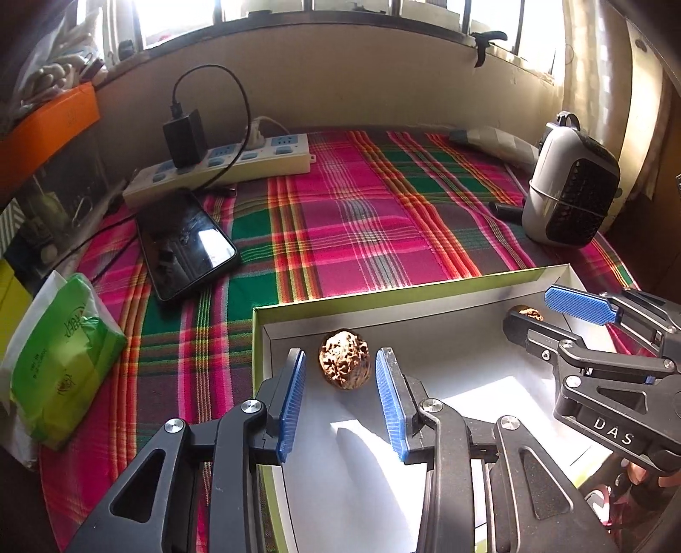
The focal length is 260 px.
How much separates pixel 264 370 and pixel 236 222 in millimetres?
156

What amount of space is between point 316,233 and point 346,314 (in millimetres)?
93

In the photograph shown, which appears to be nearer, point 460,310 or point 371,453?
point 371,453

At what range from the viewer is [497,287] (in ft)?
0.520

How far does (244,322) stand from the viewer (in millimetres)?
163

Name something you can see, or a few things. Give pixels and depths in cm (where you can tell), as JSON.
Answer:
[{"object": "box", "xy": [383, 298], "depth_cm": 14.4}, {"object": "tissue pack", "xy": [60, 362]}, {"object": "power strip", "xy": [219, 163], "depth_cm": 25.8}, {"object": "pink-green plaid cloth", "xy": [362, 221], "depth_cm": 22.6}, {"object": "phone", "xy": [183, 243], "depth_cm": 19.8}, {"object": "pitted walnut", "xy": [346, 360], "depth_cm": 12.1}]

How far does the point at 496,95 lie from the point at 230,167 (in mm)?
517

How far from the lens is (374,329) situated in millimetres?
162

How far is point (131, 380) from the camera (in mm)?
132

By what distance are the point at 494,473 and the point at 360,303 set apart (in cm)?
10.7

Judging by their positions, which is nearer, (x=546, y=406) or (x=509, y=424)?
(x=509, y=424)

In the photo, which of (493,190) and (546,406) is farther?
(493,190)

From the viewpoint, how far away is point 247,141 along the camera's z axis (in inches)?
10.02

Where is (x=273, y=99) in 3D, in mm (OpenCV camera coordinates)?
(-105, -302, 328)

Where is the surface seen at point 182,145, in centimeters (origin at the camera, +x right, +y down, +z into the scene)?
(-18.7, -17.1, 23.6)

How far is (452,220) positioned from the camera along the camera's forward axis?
236 millimetres

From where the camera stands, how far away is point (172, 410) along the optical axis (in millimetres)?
125

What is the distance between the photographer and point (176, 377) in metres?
0.138
